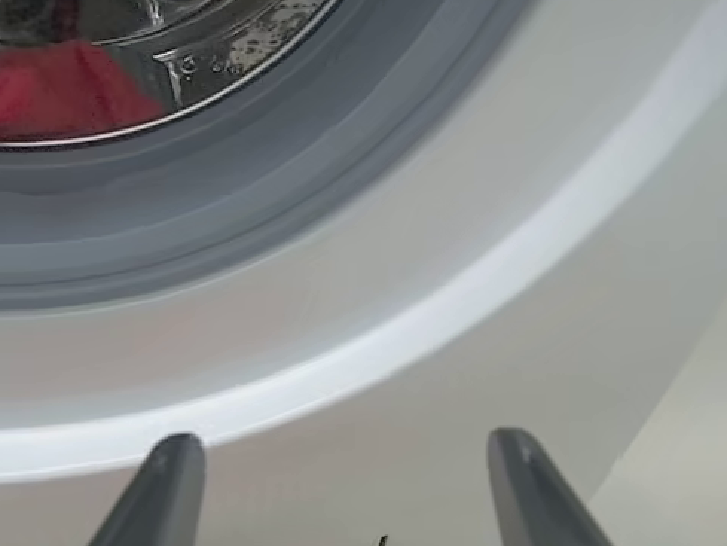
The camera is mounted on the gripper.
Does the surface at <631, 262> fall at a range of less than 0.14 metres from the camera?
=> No.
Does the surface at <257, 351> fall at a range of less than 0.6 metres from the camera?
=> Yes.
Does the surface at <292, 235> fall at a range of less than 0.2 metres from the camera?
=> No.
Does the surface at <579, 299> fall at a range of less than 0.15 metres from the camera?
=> No.
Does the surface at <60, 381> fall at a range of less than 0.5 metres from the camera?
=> Yes.
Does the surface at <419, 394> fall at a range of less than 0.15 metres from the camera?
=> No.
